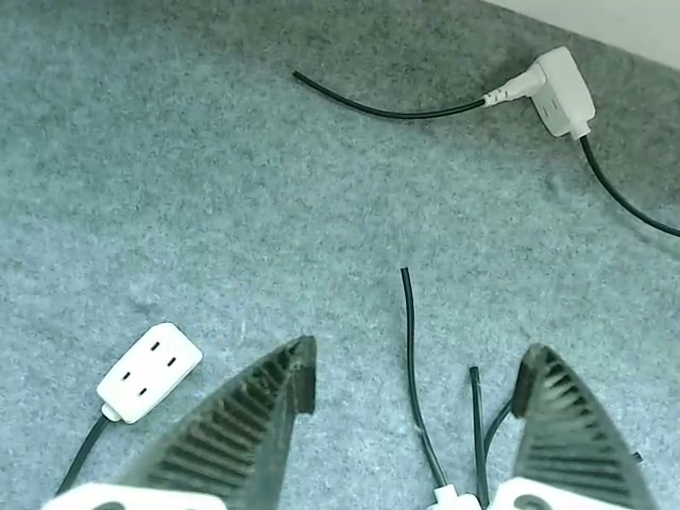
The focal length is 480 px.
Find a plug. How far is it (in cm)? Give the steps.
Pixel: (162, 358)
Edge pixels: (105, 415), (184, 335)
Apparent size = √((184 - 105)² + (415 - 335)²) = 112 px
Real size ≈ 6.0 cm
Distance from the camera = focal length · real size / apparent size = 480 · 6.0 / 112 = 25.7 cm
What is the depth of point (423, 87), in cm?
31.6
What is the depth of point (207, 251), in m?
0.285
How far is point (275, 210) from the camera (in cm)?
29.3
